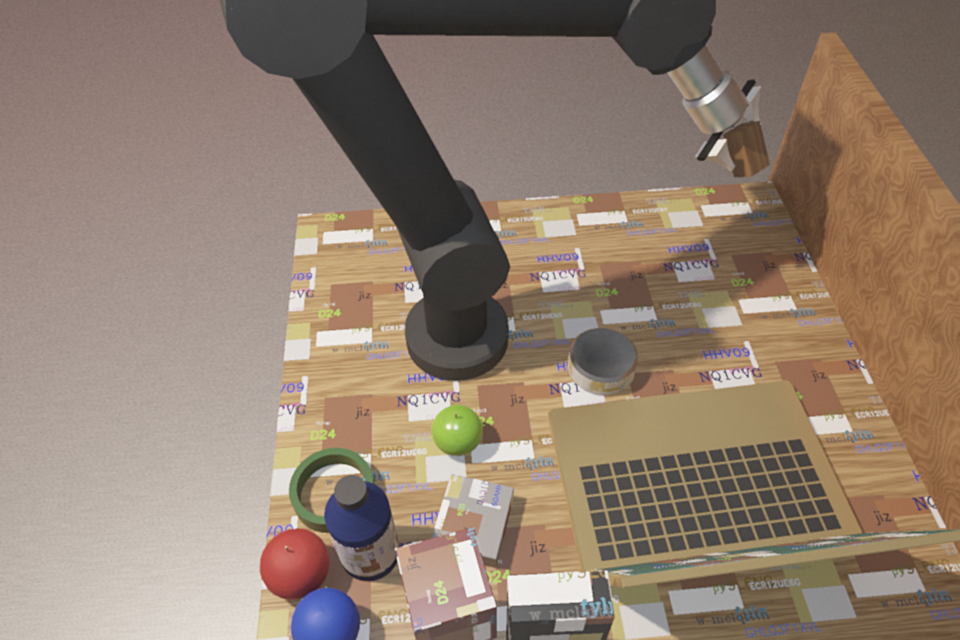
**Question:** Between pixel (937, 549) and the box at (448, 588), which is further from where the shot was taken?
Options: the box at (448, 588) | pixel (937, 549)
**Answer:** pixel (937, 549)

**Question:** Tell me the depth offset from the bottle at (362, 528) to the block at (747, 149).
Options: 10.8 cm | 6.8 cm | 17.2 cm
**Answer:** 17.2 cm

**Question:** How much farther off is pixel (302, 280) than pixel (270, 6)?
Options: 153.4 cm | 53.2 cm | 31.3 cm | 90.4 cm
**Answer:** 53.2 cm

